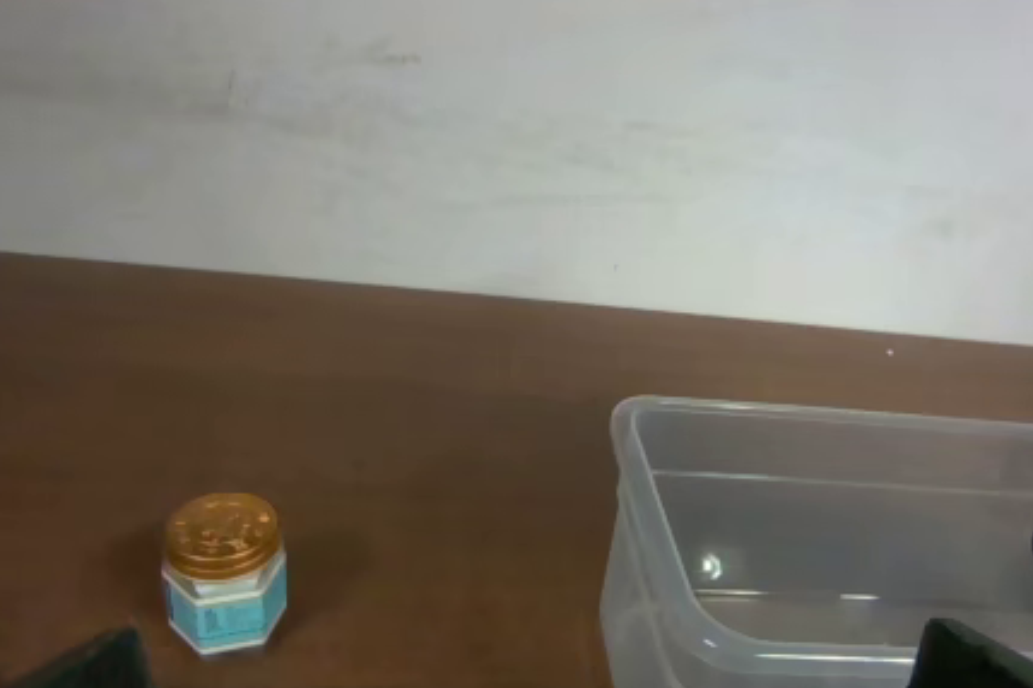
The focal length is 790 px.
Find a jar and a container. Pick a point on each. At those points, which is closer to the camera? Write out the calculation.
Jar: at (225, 554), depth ~ 27.6 cm
Container: at (822, 528), depth ~ 35.0 cm
Compare the depths: 27.6 < 35.0
Closer to the camera: jar
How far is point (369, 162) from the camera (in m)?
0.574
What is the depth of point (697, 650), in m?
0.228
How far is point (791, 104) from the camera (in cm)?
58.4
